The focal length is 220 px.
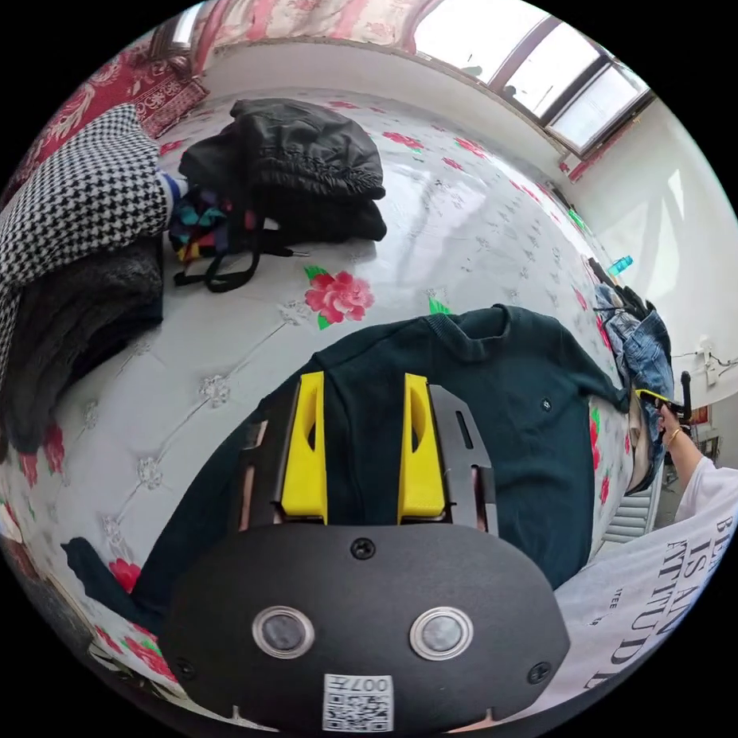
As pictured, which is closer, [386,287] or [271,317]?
[271,317]

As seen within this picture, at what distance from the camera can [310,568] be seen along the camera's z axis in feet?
0.129

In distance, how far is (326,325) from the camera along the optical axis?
8.74 inches

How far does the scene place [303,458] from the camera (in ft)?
0.242

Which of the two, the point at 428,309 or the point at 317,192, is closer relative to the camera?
the point at 317,192

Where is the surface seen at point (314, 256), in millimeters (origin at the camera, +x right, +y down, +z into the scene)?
(-65, -134, 243)

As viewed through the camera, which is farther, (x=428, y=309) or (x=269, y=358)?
(x=428, y=309)

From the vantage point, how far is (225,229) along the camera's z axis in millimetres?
190

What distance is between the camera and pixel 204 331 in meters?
0.184

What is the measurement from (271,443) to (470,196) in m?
0.635

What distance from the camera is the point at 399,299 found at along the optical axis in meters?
0.256

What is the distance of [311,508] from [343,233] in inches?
10.91

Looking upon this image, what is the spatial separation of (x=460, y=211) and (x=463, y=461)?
492 millimetres

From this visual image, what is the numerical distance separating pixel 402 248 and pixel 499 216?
38.2 centimetres

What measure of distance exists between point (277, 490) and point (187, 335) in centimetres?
20.5

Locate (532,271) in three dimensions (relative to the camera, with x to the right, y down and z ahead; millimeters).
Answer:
(356, -216, 384)

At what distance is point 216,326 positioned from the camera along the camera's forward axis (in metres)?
0.190

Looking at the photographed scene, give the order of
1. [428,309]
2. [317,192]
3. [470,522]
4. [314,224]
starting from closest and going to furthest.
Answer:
[470,522], [317,192], [314,224], [428,309]

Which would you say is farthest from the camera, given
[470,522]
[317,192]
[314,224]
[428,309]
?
[428,309]

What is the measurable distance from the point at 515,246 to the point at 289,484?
0.579 metres

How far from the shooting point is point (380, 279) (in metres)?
0.258

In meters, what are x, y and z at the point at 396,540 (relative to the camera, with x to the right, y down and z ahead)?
(0.007, 0.043, 0.046)

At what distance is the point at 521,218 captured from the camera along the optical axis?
478 millimetres
